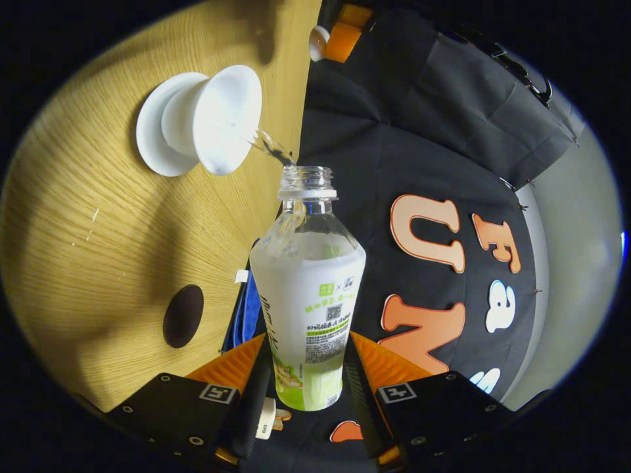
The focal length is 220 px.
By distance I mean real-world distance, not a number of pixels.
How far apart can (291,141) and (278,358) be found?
0.65m

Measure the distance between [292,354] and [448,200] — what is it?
0.80 m

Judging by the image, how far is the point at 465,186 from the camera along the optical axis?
2.248ft

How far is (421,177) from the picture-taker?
674 mm

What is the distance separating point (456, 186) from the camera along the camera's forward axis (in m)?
0.68

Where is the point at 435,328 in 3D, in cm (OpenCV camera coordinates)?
(33.2, 27.9, 45.5)

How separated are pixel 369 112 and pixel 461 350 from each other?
1005mm

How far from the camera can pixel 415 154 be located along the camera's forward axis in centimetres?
68.3

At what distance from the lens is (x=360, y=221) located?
0.59 metres

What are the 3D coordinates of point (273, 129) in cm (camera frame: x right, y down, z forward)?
(-9.1, -27.7, 41.2)

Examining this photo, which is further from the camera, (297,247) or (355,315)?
(355,315)

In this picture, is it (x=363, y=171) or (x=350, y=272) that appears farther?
(x=363, y=171)

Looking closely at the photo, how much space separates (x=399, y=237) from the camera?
1.858 ft

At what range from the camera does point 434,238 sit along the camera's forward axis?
0.58m

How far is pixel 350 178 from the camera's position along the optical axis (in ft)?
2.13

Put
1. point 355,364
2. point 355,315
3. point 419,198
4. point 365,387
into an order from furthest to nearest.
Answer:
point 419,198 → point 355,315 → point 355,364 → point 365,387

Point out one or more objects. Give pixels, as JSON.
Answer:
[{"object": "tilted water bottle", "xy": [308, 276]}]

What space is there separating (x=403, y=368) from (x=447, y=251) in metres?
0.61
